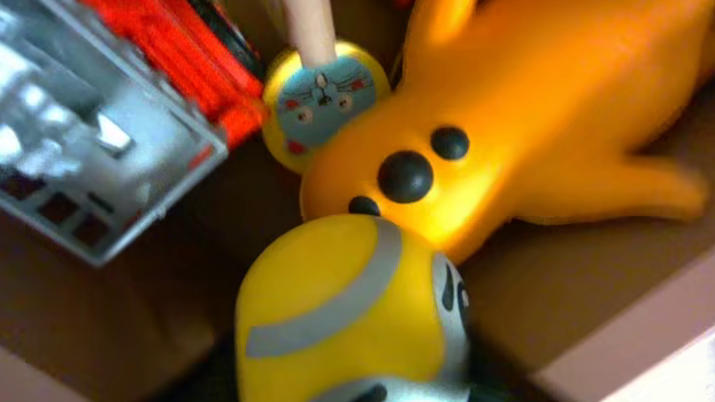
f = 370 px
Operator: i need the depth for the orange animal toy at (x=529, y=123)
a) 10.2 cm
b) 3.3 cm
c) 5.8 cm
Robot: a
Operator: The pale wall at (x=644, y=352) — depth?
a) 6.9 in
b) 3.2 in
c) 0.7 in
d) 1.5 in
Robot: b
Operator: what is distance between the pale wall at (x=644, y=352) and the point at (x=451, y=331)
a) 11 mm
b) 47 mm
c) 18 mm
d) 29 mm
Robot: b
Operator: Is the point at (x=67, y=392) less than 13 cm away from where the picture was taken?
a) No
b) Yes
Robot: b
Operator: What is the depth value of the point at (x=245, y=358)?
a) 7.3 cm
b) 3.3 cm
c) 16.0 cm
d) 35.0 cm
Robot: a
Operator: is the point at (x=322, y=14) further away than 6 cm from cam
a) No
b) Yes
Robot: b
